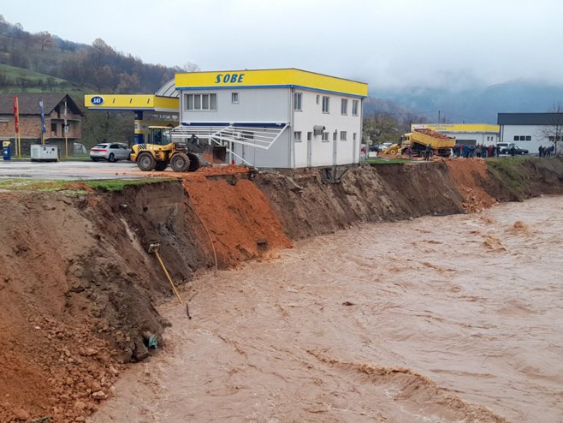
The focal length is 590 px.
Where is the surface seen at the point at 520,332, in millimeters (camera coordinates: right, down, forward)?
(6548, 3315, 16266)

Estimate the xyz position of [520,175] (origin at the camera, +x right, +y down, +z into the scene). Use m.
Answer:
(20.76, -3.08, 51.56)

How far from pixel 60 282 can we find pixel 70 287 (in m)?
0.25

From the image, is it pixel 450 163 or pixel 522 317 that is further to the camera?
pixel 450 163

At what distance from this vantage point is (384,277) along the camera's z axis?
22.2 m

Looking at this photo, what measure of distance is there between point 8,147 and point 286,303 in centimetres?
2533

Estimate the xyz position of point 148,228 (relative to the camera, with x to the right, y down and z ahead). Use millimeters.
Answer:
(-4466, 560, 19938)

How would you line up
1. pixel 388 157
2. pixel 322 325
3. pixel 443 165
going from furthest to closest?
1. pixel 388 157
2. pixel 443 165
3. pixel 322 325

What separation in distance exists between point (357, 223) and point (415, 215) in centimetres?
653

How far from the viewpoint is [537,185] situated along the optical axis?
53094 mm

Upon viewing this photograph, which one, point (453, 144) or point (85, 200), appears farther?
point (453, 144)

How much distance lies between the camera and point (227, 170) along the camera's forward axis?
27953 millimetres

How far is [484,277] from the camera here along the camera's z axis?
22.3 metres

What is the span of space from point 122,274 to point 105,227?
281 cm

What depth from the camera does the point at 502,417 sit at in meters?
11.4

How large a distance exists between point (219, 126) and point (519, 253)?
17.8 m

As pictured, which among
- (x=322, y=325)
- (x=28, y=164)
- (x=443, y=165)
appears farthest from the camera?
(x=443, y=165)

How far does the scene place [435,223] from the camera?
119ft

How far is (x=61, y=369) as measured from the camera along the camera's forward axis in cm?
1182

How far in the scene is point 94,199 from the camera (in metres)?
18.1

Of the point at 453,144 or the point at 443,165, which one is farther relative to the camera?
the point at 453,144

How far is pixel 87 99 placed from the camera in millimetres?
45375

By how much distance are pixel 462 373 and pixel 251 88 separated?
2345cm
